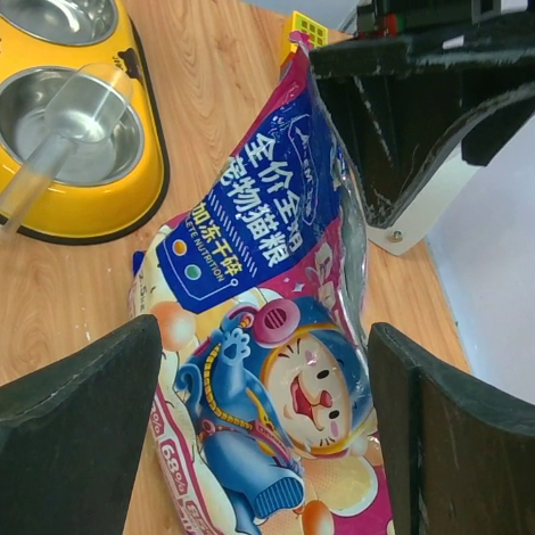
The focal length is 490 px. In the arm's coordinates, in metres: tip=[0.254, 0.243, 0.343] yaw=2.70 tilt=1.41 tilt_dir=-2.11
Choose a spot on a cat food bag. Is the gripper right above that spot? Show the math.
Cat food bag: at (248, 281)
Spot straight below the gripper: (70, 461)
Offset right in the picture: about 0.068 m
Offset up in the picture: about 0.103 m
Picture right, in the arm's axes = (cos(yaw), sin(yaw)) = (cos(2.70), sin(2.70)) = (-0.904, 0.427)
Picture up, in the arm's axes = (-sin(yaw), cos(yaw)) = (-0.427, -0.904)
Move = offset right * picture right + offset up * picture up = 0.068 * (-0.904, 0.427) + 0.103 * (-0.427, -0.904) = (-0.105, -0.064) m
Goal = tip + move = (0.254, 0.243) + (-0.105, -0.064) = (0.149, 0.179) m
Length of the move = sqrt((-0.105)^2 + (-0.064)^2) = 0.123 m
Lined up (within 0.02 m)? 0.123 >= 0.02, so no
